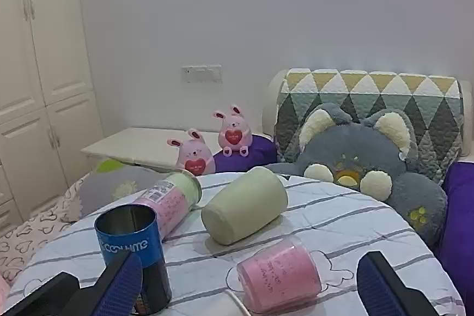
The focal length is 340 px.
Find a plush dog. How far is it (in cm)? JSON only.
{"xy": [370, 155], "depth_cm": 90.3}
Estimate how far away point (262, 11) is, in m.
1.240
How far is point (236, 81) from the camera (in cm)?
144.2
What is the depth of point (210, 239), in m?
0.442
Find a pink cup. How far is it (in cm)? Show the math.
Position in the image: (279, 275)
Opposite edges: (241, 286), (314, 263)
Size in the image = √((314 - 241)² + (286 - 263)²) = 77 px
Real size ≈ 7.1 cm
Distance = focal length · real size / size in the image = 340 · 7.1 / 77 = 31.4 cm
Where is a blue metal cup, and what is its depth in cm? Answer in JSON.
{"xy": [128, 219], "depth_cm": 33.6}
